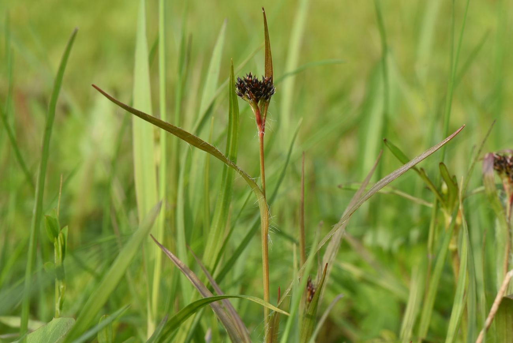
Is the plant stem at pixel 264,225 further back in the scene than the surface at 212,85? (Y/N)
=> N.
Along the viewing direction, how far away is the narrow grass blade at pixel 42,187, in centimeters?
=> 29.5cm.
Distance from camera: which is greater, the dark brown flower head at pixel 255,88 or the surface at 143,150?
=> The surface at 143,150.
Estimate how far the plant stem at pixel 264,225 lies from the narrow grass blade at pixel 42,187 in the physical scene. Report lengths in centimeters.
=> 8.7cm.
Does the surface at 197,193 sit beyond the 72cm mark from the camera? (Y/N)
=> N.
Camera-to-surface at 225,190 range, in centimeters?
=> 30.8cm.
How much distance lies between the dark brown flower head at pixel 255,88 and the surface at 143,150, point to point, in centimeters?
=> 10.8cm.
